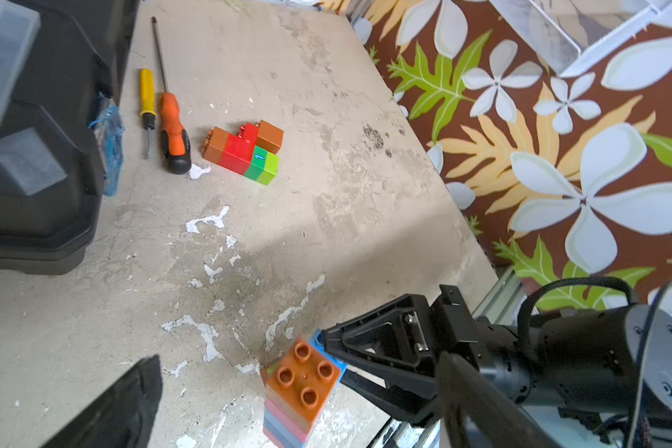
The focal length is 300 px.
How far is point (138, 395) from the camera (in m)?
0.083
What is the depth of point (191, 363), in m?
0.304
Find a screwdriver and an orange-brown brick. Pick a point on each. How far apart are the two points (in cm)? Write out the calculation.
Screwdriver: pixel (146, 77), depth ≈ 39.2 cm
Orange-brown brick: pixel (302, 377), depth ≈ 16.9 cm
Offset in the image plane ≈ 31.8 cm
Depth offset = 39.2 - 16.9 = 22.3 cm
Total distance = sqrt(offset in the image plane^2 + depth offset^2) = sqrt(31.8^2 + 22.3^2) = 38.8 cm
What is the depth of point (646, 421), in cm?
18.4
